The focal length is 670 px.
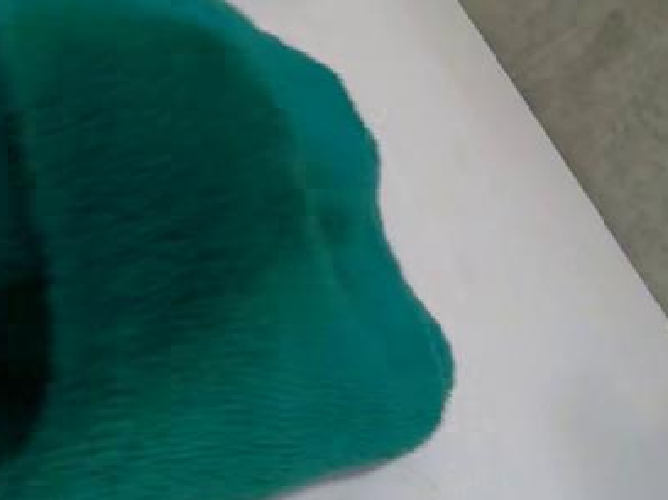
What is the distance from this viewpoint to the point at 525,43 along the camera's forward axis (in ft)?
2.344

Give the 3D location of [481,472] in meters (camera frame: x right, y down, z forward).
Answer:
(0.064, 0.097, 0.311)

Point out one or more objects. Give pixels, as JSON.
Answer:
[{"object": "towel", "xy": [163, 293]}]

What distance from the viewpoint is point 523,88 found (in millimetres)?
721

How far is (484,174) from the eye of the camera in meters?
0.504

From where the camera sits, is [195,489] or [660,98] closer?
[195,489]

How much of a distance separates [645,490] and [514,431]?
0.423 ft

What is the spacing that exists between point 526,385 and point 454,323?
6.1 centimetres

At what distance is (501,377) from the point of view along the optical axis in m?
0.367

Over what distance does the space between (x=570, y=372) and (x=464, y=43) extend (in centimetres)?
36.4

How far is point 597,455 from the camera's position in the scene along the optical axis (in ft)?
1.312

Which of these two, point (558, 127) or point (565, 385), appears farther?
point (558, 127)

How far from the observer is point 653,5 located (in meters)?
0.641

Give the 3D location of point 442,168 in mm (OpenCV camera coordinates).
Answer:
(72, -56, 451)

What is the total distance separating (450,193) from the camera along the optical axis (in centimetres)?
44.0

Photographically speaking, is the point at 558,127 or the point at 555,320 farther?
the point at 558,127

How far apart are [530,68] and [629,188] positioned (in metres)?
0.160

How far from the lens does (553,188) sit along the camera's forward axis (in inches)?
24.32
